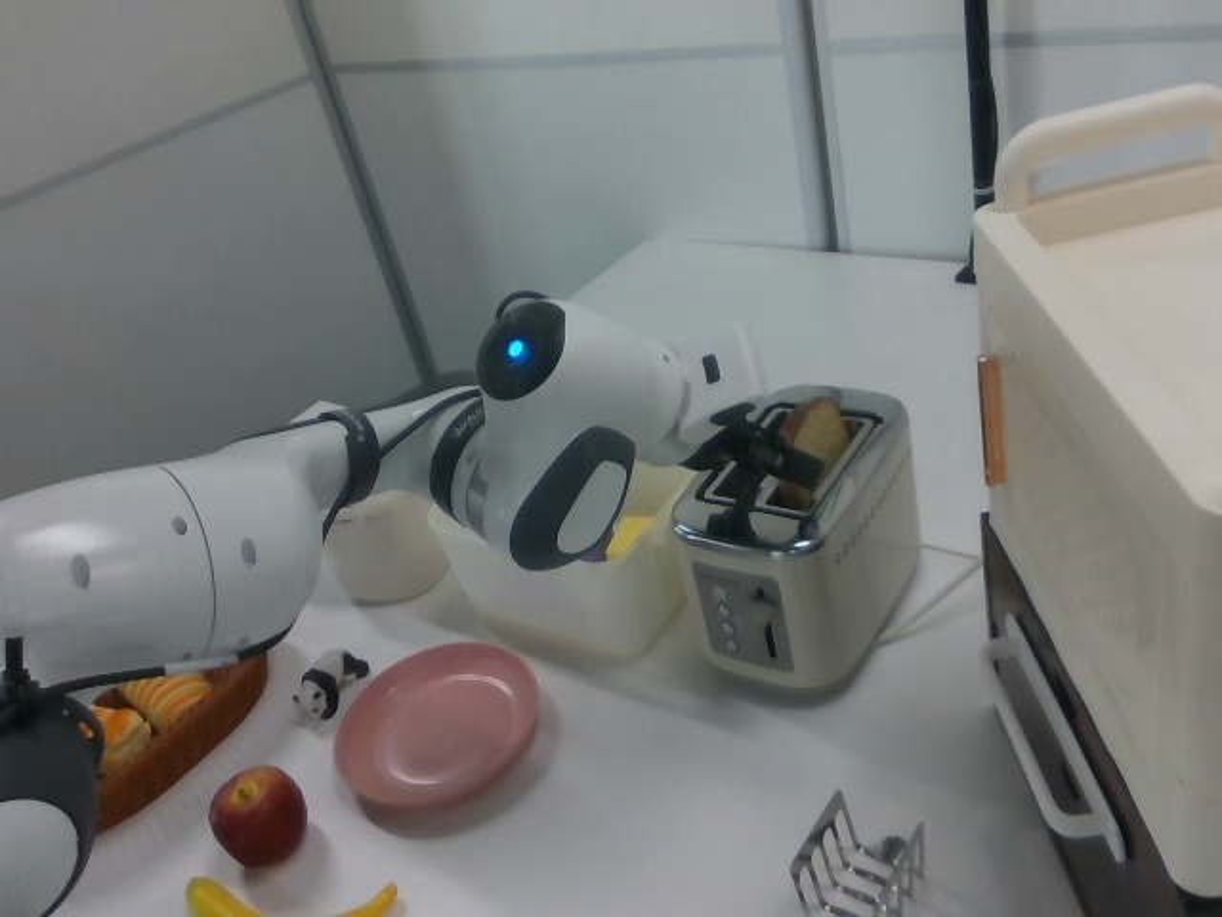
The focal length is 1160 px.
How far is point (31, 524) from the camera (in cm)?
55.4
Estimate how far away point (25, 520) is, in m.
0.555
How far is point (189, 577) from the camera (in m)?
0.583
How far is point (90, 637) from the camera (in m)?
0.558
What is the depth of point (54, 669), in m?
0.551
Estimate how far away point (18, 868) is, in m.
0.496
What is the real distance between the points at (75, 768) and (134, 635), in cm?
7.1
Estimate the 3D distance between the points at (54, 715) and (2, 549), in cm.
8.2
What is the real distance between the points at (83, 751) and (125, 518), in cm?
11.2
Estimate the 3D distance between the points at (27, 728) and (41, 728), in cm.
0.7
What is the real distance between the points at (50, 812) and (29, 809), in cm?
1.0
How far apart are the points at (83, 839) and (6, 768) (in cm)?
5.4
